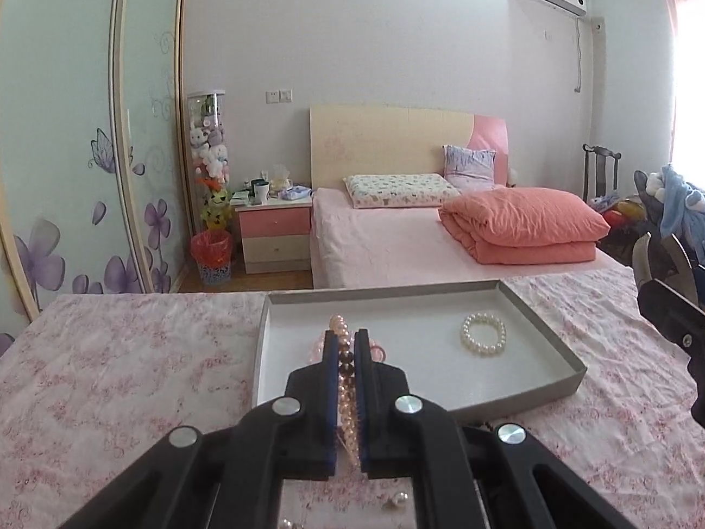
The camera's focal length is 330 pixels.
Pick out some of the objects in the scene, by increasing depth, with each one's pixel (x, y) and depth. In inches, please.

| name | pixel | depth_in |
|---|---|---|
| white pearl bracelet | [469, 342] | 14.3 |
| white tray | [417, 328] | 15.7 |
| pink folded quilt | [526, 225] | 46.1 |
| pink bed | [351, 247] | 54.8 |
| red trash bin | [212, 249] | 72.9 |
| white patterned pillow | [417, 190] | 74.5 |
| pink white nightstand | [275, 234] | 78.6 |
| white patterned pillow | [467, 169] | 84.3 |

